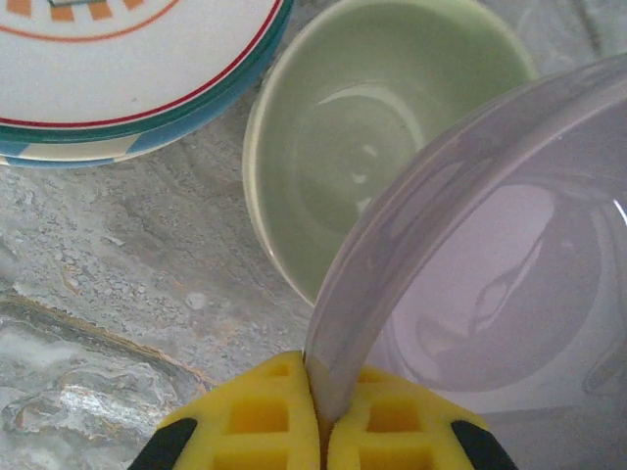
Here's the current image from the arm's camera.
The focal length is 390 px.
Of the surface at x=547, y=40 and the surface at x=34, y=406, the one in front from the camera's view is the surface at x=34, y=406.
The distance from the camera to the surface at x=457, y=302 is 13.1 centimeters.
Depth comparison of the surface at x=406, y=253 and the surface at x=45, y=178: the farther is the surface at x=45, y=178.
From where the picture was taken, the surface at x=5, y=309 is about 18.5 centimeters away.
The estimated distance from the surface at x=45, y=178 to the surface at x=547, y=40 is 32.4 centimeters.
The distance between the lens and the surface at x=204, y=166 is 20.5 centimeters.
